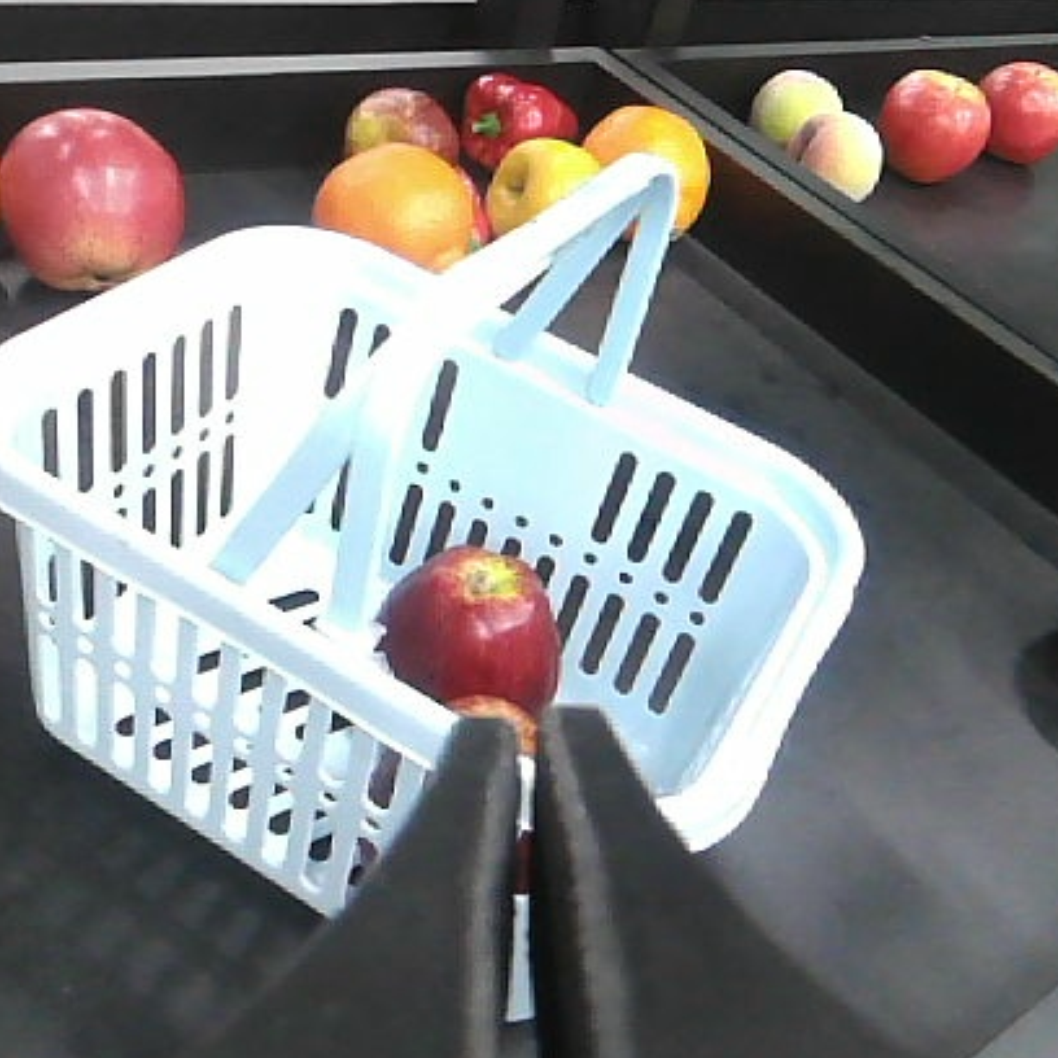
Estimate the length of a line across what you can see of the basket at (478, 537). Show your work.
True size ≈ 27.4 cm
Opposite edges: (27, 622), (815, 474)
Size in pixels = √((815 − 27)² + (622 − 474)²) = 802 px
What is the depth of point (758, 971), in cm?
7.5
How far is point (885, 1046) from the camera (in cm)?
6.6
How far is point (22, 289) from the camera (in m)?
0.687
